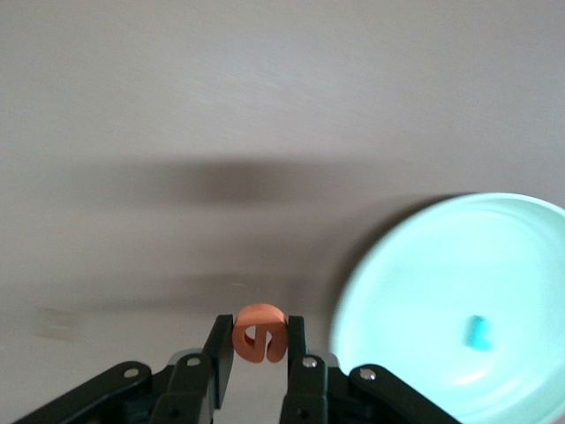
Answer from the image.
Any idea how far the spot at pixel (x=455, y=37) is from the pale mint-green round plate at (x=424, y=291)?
about 17.1 cm

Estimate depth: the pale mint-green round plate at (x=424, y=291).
about 24.3 cm

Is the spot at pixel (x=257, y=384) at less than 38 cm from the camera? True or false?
true

